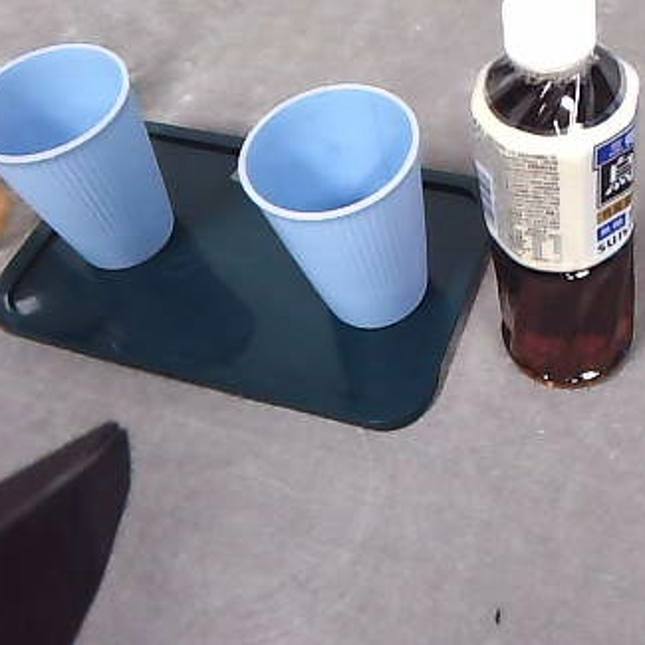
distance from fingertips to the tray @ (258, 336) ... 0.358 meters
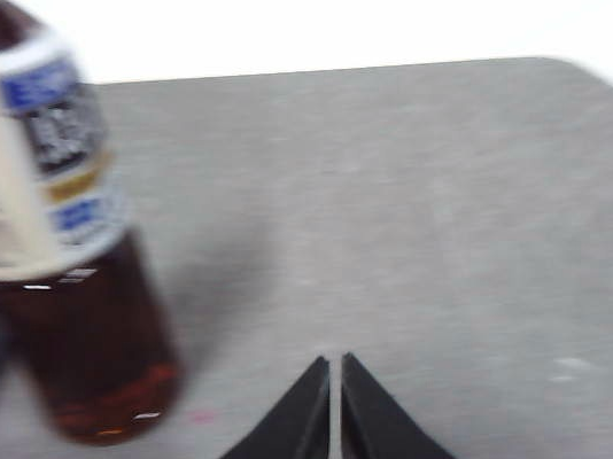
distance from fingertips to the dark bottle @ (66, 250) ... 0.121 meters
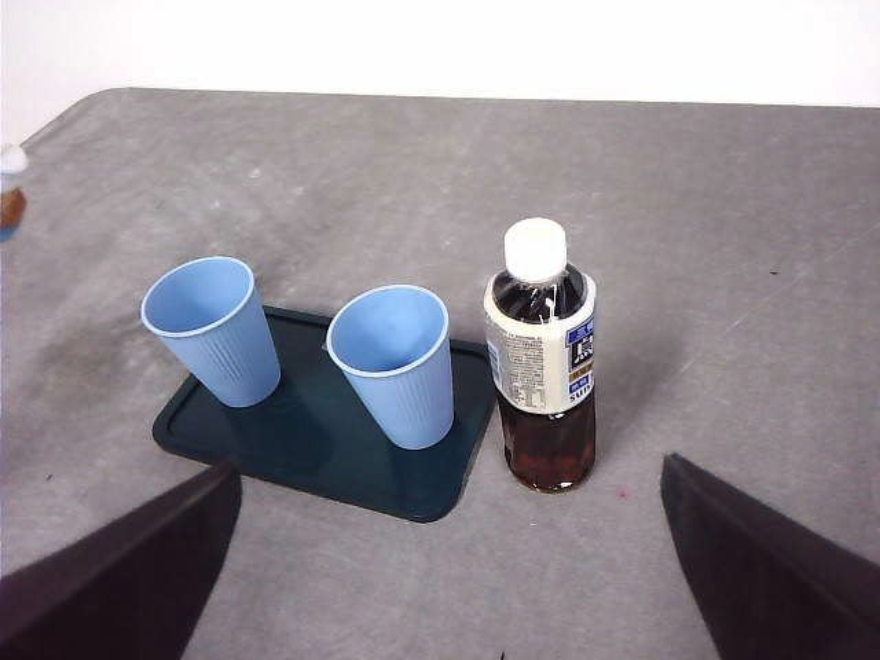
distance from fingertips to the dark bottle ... 0.212 meters
